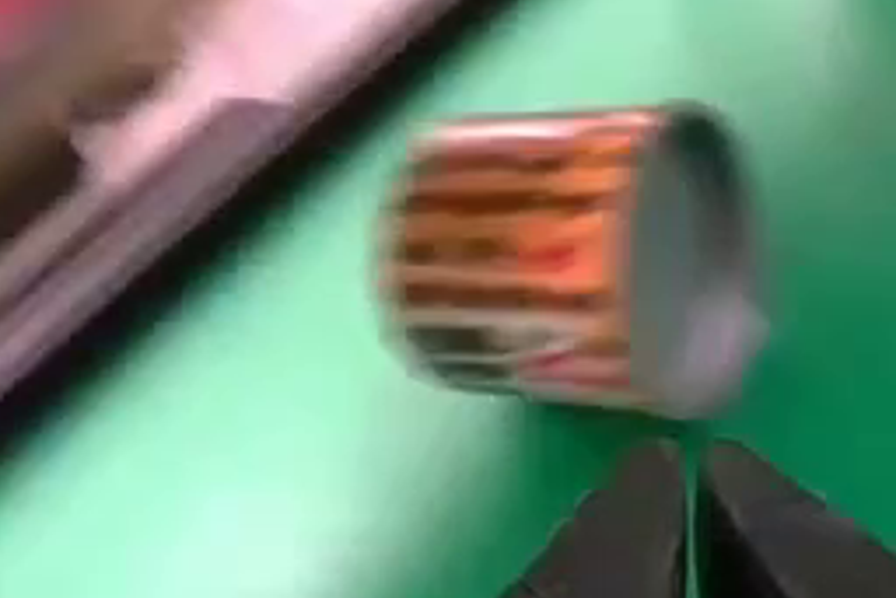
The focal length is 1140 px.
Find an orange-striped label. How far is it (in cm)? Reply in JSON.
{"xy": [572, 253], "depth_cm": 20.4}
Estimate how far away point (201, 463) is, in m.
0.287
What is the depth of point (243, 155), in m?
0.377
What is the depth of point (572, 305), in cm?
20.4
